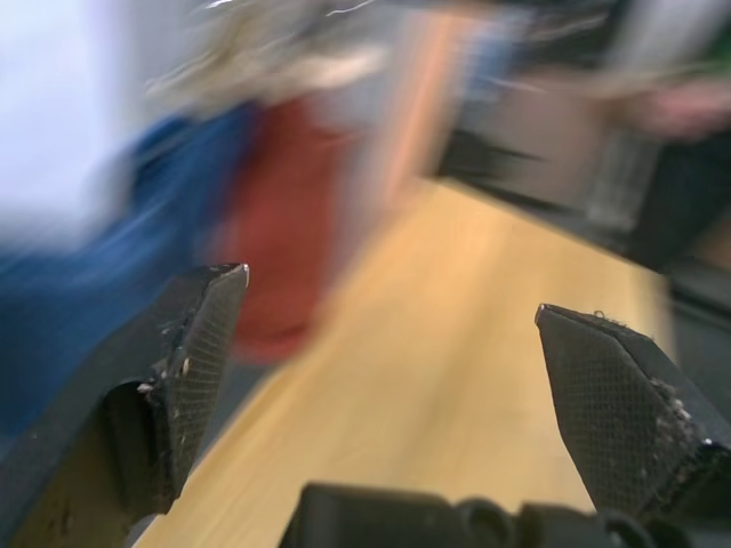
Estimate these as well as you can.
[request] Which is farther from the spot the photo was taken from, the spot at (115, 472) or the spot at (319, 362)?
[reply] The spot at (319, 362)
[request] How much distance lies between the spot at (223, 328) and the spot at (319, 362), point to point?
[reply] Approx. 0.293 m
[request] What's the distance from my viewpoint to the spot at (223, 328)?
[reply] Approx. 0.087 m
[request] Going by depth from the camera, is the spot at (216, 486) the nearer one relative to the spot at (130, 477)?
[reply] No
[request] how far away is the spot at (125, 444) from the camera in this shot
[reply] Approx. 0.063 m
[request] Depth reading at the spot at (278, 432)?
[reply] Approx. 0.320 m
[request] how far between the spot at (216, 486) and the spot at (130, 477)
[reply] Approx. 0.253 m
